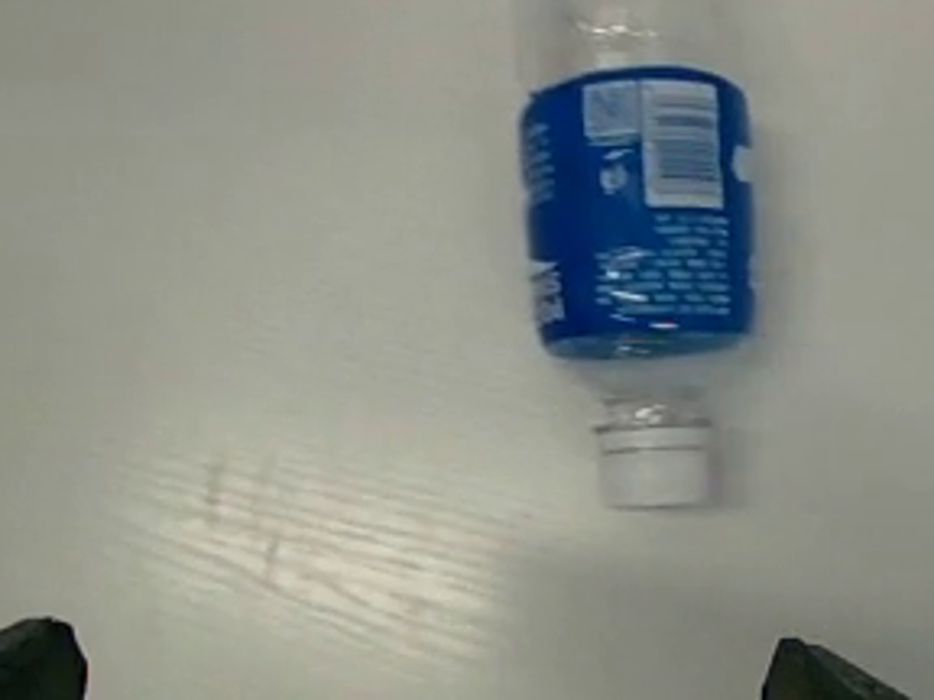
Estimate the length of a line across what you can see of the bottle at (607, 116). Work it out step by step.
Real span ≈ 5.9 cm
Edges: (519, 122), (749, 107)
Span in pixels = sqrt((749 - 519)^2 + (122 - 107)^2) = 230 px
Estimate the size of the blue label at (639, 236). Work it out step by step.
Real span ≈ 7.0 cm
Edges: (633, 69), (644, 350)
Span in pixels = sqrt((644 - 633)^2 + (350 - 69)^2) = 281 px
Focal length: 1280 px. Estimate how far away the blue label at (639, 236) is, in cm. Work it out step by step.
Distance from the camera = focal length * real span / span in pixels = 1280 * 7.0 / 281 = 31.9 cm
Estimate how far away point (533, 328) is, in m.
0.379
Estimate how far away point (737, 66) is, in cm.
37.2
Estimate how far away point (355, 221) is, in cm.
38.7
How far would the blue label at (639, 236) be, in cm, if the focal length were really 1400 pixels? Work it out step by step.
Distance from the camera = focal length * real span / span in pixels = 1400 * 7.0 / 281 = 34.9 cm
